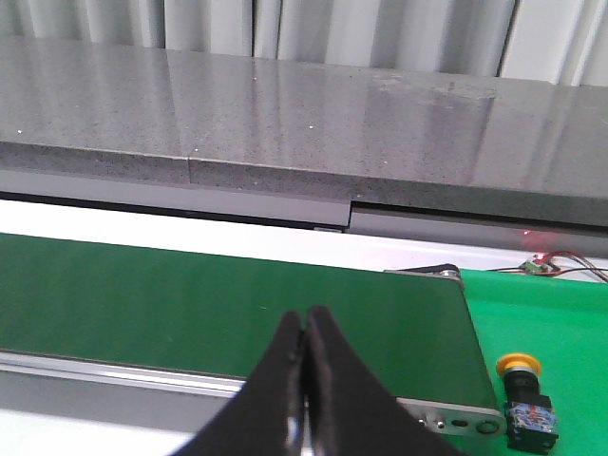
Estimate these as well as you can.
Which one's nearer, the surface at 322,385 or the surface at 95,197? The surface at 322,385.
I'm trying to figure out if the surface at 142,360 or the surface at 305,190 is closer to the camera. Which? The surface at 142,360.
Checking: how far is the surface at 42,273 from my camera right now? Around 17.3 inches.
